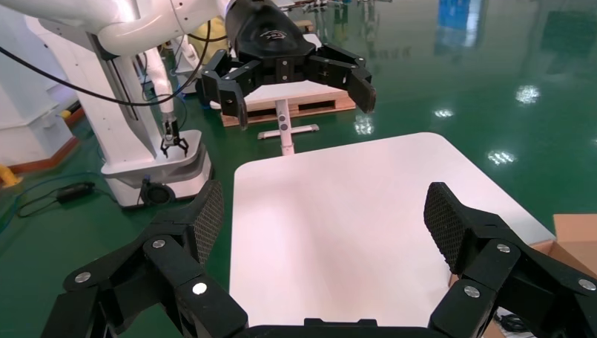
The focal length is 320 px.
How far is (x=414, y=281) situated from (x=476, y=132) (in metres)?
1.830

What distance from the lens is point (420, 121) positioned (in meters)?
2.242

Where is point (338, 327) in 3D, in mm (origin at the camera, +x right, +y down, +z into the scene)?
(9, 34, 68)

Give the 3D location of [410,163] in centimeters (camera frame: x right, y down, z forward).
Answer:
(28.2, -1.5, 80.7)

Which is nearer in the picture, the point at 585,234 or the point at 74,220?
the point at 585,234

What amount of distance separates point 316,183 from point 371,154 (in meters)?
0.193

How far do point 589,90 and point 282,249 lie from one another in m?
2.938

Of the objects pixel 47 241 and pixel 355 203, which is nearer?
pixel 355 203

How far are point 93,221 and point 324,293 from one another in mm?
1812

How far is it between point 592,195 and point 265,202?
66.04 inches

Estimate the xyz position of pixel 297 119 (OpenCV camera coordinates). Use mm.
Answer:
(-10, -395, 2581)

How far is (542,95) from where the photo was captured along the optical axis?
2360 millimetres

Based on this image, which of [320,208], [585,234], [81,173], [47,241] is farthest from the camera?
[81,173]

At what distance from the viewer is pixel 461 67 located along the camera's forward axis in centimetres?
293.8

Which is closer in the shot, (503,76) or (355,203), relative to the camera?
(355,203)

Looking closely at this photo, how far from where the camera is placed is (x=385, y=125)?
89.12 inches

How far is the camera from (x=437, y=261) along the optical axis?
0.562 metres

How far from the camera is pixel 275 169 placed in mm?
824

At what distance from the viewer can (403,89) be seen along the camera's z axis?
8.817ft

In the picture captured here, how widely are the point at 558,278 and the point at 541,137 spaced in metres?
2.345

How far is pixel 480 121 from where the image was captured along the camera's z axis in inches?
84.53

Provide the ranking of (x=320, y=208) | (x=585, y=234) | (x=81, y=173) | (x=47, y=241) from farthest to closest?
(x=81, y=173), (x=47, y=241), (x=320, y=208), (x=585, y=234)

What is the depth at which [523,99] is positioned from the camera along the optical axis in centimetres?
234.3
